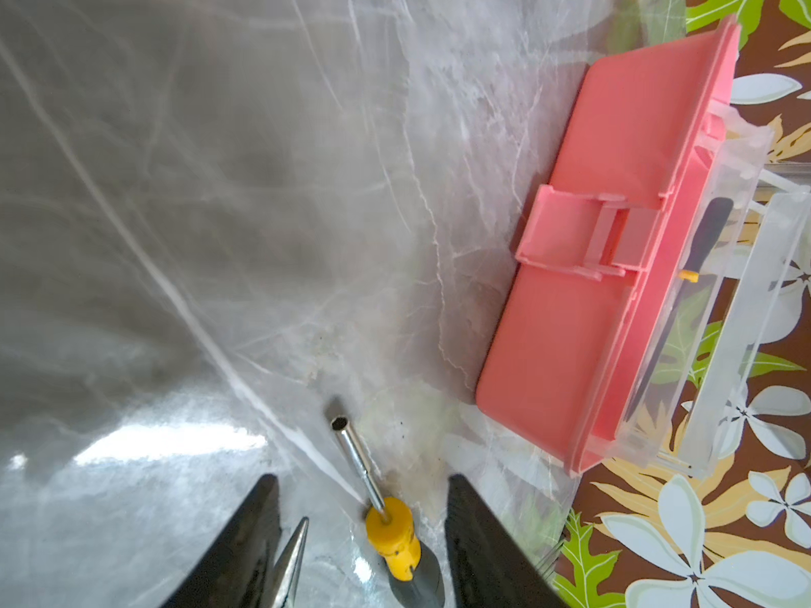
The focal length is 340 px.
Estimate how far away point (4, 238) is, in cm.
7.5
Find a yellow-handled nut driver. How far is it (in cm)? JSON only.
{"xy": [412, 564], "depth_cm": 19.6}
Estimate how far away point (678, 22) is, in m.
0.365
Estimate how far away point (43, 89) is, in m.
0.073
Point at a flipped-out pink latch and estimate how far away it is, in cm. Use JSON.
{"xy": [586, 234], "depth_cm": 21.0}
